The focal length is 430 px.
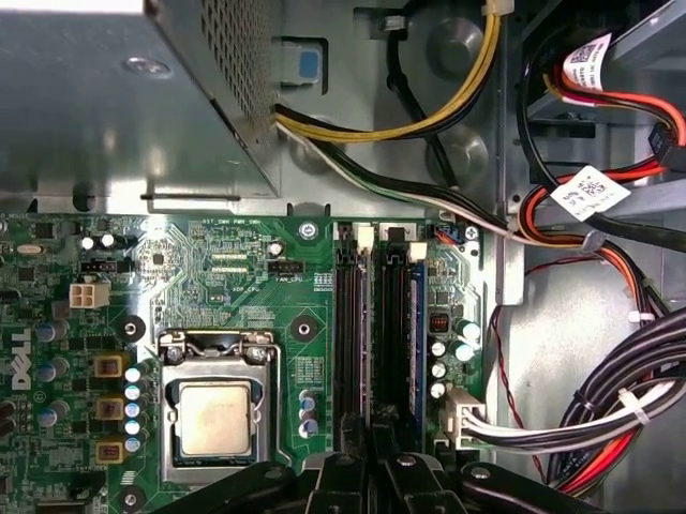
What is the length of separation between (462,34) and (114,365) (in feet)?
0.713

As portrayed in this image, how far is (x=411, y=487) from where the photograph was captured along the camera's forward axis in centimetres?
9.1

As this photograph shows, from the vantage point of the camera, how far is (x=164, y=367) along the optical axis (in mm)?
179

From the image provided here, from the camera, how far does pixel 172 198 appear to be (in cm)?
18.8

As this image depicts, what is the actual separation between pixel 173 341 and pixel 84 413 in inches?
2.02

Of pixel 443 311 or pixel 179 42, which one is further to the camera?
pixel 443 311

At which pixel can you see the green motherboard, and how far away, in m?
[256, 268], 0.186 m

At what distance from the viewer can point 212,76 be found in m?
0.070

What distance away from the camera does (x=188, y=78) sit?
0.201 feet

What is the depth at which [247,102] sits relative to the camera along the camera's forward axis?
10.5 cm

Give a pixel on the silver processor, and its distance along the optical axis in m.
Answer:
[218, 418], 0.180 m

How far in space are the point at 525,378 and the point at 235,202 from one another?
163 millimetres

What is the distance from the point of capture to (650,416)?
136mm

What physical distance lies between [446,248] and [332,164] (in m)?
0.063

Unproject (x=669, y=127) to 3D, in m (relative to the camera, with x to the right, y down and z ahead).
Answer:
(0.097, -0.040, 0.125)

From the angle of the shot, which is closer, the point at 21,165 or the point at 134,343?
the point at 21,165

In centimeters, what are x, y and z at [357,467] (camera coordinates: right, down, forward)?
(0.4, 5.0, 10.3)

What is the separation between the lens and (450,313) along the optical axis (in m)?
0.186
